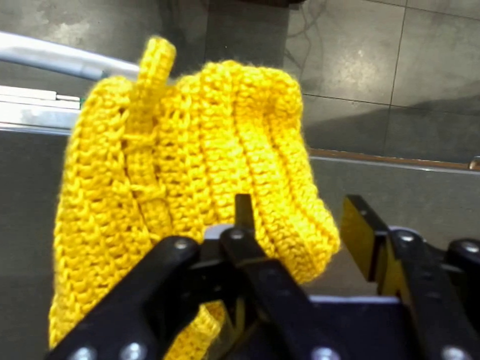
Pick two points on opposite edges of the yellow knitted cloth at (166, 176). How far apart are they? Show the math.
Physical span ≈ 14.2 cm
Edges: (58, 204), (302, 141)
Span in pixels = √((302 - 58)² + (204 - 141)²) = 252 px
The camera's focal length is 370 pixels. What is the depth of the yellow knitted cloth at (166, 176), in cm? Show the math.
Depth = focal length · physical span / span in pixels = 370 · 14.2 / 252 = 20.8 cm
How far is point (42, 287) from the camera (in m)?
0.246
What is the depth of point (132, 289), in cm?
9.6
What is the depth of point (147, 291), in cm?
9.5
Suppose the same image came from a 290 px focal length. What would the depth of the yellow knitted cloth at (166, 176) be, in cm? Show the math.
Depth = focal length · physical span / span in pixels = 290 · 14.2 / 252 = 16.3 cm
